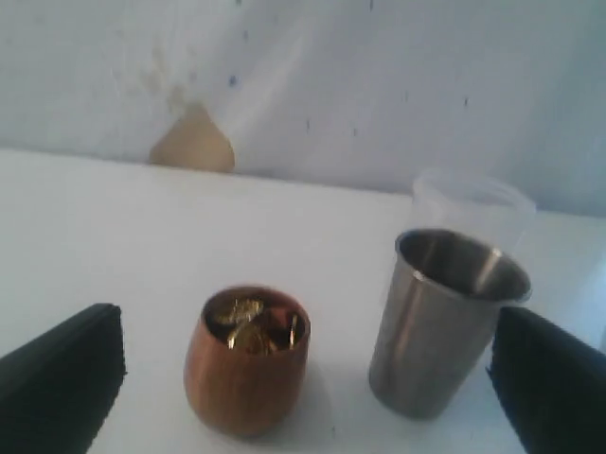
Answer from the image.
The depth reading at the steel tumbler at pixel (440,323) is 28.1 cm.
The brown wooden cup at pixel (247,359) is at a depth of 25.1 cm.
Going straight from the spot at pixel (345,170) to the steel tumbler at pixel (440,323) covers 43.7 cm.
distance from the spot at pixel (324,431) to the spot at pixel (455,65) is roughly 52.7 cm
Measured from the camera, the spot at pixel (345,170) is 70.0 cm away.
